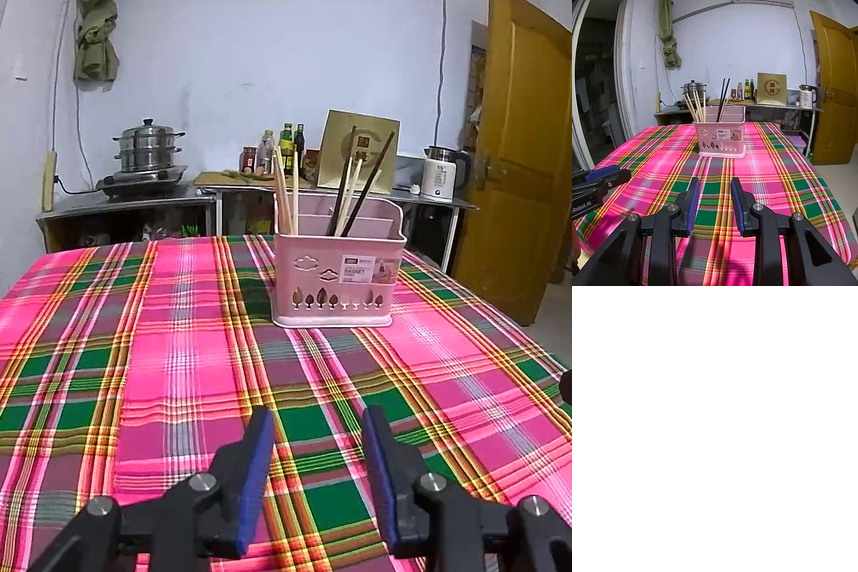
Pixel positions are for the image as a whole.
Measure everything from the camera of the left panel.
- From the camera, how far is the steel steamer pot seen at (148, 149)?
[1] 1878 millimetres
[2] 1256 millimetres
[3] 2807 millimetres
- 2
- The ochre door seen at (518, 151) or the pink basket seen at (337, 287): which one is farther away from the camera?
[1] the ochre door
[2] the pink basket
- 1
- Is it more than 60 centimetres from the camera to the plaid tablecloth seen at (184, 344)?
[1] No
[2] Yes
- 1
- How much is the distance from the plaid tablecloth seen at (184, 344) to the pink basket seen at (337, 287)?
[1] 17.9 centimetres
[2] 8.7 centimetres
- 1
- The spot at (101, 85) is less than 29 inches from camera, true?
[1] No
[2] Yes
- 1
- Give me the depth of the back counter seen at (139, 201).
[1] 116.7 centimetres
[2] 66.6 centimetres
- 1
